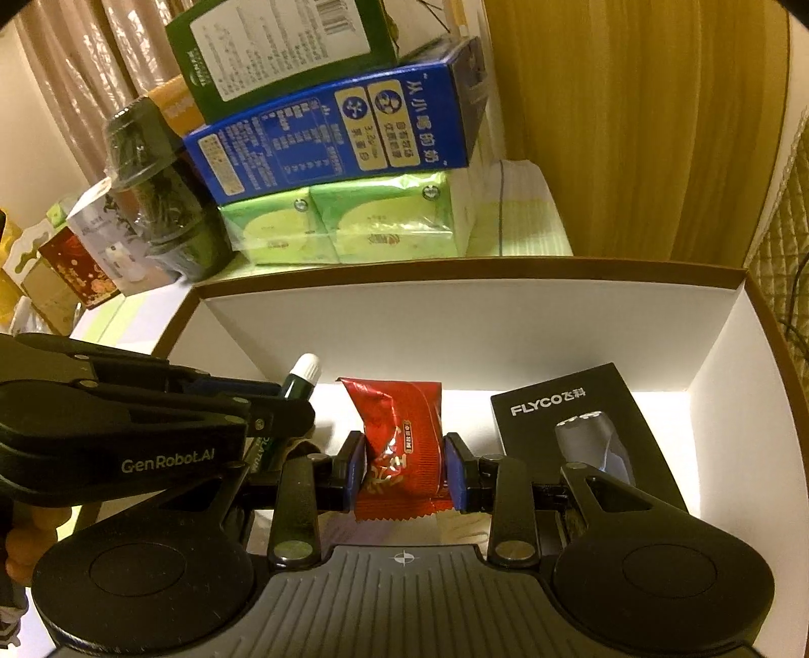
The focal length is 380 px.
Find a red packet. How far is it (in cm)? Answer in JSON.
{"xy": [405, 481], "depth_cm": 12.3}
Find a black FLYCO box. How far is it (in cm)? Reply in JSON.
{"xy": [585, 416], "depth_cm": 18.1}
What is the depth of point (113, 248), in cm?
42.0
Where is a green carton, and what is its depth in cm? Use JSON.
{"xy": [242, 53], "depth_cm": 22.2}
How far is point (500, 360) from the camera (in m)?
0.227
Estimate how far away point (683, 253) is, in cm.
52.8
